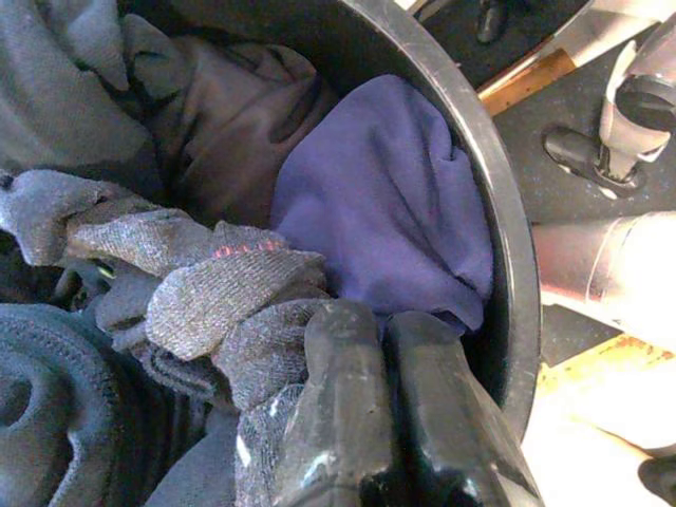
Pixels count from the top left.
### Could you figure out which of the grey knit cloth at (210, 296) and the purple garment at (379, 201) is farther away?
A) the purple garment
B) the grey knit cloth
A

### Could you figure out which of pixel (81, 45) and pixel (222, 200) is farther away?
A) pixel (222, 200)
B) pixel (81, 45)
A

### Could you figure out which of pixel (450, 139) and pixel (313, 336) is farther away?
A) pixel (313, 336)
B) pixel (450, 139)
B

